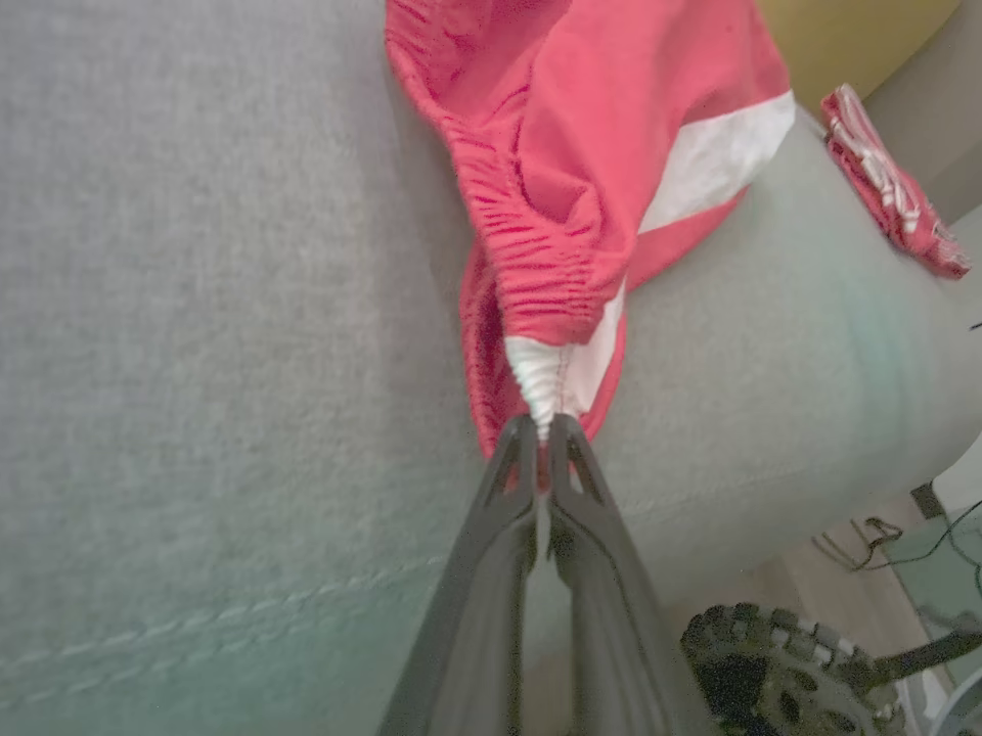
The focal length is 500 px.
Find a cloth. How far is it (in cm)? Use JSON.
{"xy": [892, 195], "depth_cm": 44.0}
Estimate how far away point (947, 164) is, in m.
0.777
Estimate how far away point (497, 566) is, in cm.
6.9
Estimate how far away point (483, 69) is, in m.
0.165
